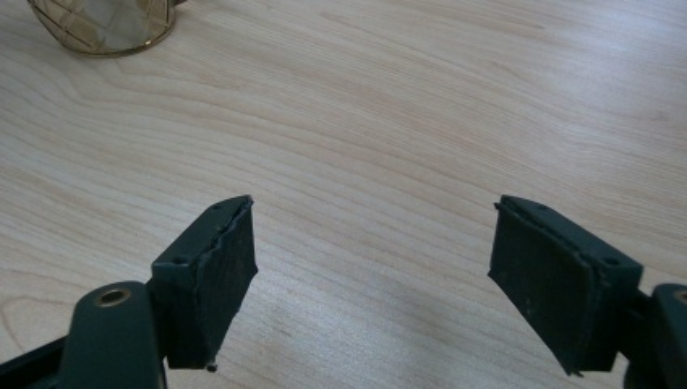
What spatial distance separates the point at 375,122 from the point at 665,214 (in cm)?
14.0

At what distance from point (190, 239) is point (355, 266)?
3.00 inches

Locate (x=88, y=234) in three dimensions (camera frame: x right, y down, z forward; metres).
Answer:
(-0.103, 0.016, 0.141)

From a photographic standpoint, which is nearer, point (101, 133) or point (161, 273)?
point (161, 273)

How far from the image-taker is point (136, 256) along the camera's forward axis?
0.448 feet

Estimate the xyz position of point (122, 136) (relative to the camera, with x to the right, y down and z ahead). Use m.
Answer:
(-0.107, -0.028, 0.169)

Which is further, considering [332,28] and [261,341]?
[332,28]

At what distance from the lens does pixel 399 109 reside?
189mm

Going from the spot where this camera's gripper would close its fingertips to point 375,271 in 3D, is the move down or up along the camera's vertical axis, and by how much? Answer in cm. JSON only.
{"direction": "down", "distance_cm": 2.4}

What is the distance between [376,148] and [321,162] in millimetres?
28

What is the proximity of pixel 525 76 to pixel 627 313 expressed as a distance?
7.18 inches

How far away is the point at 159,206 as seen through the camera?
0.489ft

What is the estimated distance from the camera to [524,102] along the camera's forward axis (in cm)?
19.7

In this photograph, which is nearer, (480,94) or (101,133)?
(101,133)

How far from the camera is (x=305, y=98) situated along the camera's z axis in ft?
0.62

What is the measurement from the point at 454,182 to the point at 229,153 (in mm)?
107

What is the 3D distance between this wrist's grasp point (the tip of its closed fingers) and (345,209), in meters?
0.04

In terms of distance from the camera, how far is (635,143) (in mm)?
183

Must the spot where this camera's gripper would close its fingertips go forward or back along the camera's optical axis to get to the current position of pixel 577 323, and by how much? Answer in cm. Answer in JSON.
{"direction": "back", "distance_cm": 4.6}

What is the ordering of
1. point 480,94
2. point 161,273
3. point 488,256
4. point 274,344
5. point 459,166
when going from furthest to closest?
point 480,94
point 459,166
point 488,256
point 274,344
point 161,273

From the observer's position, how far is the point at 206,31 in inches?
8.66

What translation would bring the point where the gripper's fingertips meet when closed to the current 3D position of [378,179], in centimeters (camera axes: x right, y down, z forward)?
(0.8, -1.4, 5.0)

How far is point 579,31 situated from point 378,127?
0.573 ft

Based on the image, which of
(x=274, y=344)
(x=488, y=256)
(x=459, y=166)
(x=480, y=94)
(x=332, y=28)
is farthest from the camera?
(x=332, y=28)

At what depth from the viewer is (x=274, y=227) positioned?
0.15 metres

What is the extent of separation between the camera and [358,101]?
191 millimetres

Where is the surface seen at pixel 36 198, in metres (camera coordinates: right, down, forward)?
(-0.130, 0.002, 0.149)
